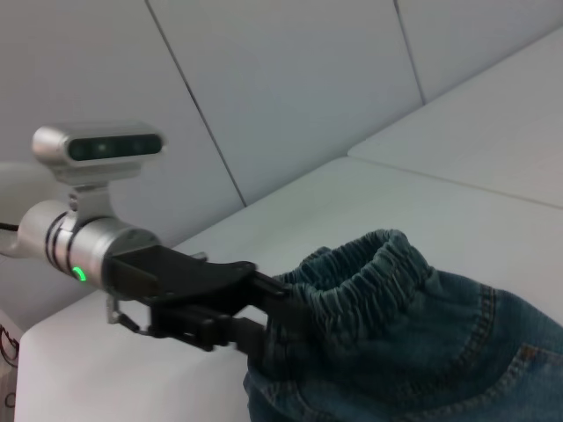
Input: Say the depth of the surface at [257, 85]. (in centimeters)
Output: 86.9 cm from the camera.
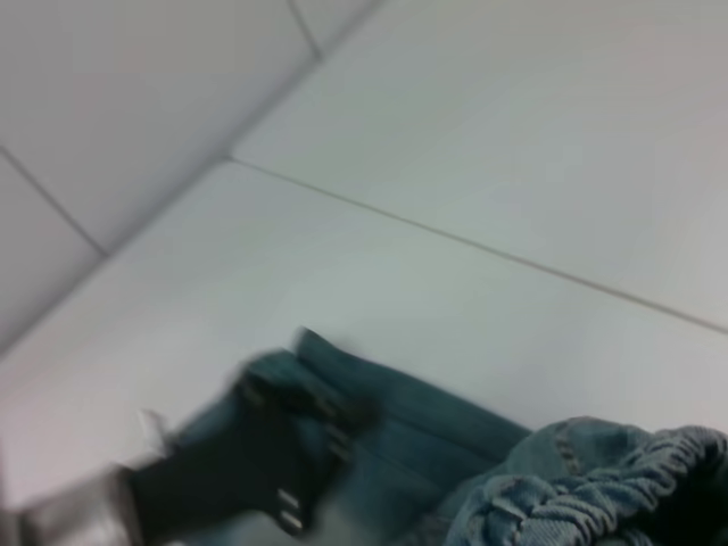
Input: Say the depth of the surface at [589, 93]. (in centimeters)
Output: 67.0 cm from the camera.
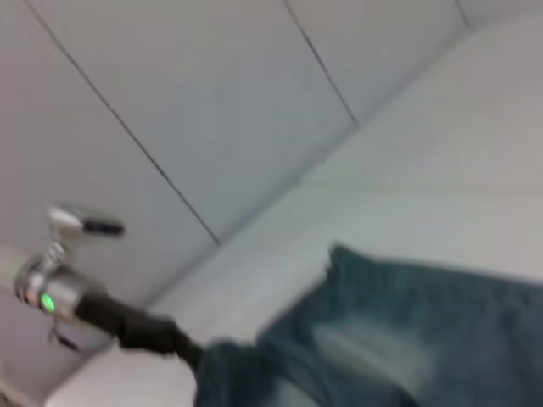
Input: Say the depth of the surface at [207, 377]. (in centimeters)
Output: 53.4 cm from the camera.
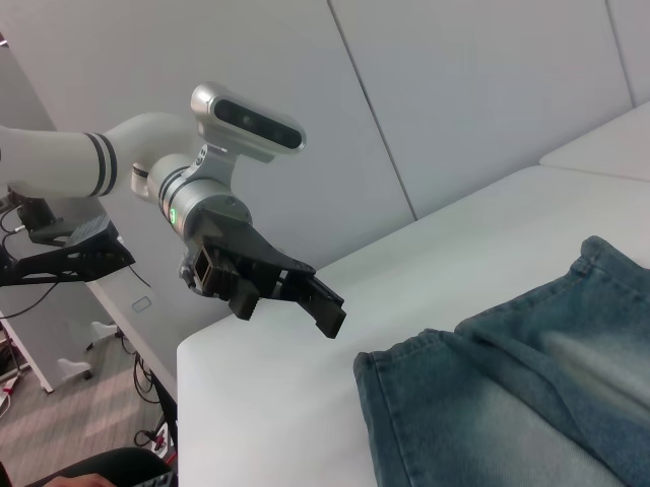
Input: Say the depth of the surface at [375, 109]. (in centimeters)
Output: 88.2 cm from the camera.
